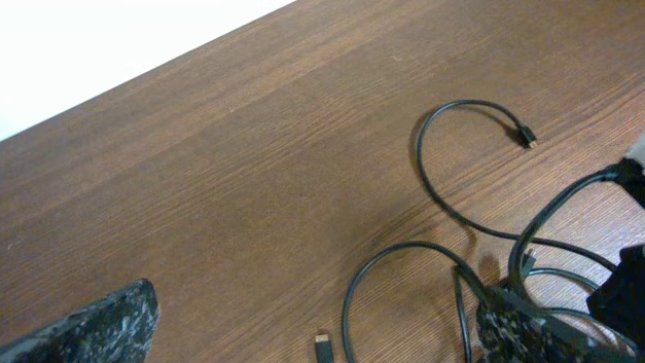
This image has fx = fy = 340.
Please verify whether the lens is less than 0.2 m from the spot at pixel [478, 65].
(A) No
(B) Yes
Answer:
(A) No
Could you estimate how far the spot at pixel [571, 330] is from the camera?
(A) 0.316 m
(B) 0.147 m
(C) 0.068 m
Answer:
(C) 0.068 m
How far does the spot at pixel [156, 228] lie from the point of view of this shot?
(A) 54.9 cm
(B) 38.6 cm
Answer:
(B) 38.6 cm
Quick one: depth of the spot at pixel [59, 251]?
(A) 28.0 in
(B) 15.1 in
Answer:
(B) 15.1 in
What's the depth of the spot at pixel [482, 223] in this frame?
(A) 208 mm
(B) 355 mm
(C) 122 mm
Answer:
(B) 355 mm
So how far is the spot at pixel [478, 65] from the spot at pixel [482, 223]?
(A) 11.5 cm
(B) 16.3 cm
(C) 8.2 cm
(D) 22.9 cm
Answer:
(D) 22.9 cm
